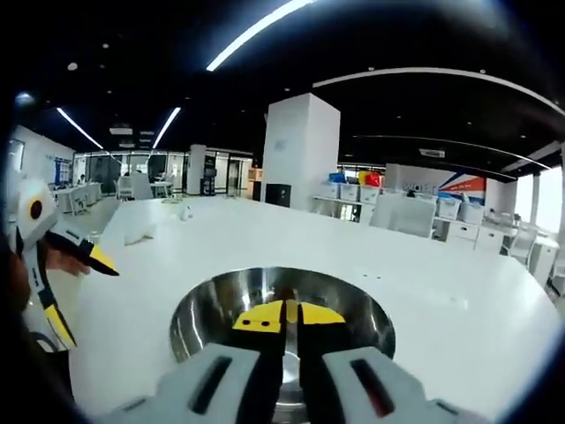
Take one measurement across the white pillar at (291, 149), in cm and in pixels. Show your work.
Actual size ≈ 140.5 cm
Opposite edges: (264, 147), (338, 154)
Apparent size = √((338 − 264)² + (154 − 147)²) = 74 px
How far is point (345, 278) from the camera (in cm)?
39.4
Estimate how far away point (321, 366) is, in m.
0.049
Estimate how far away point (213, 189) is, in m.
5.827
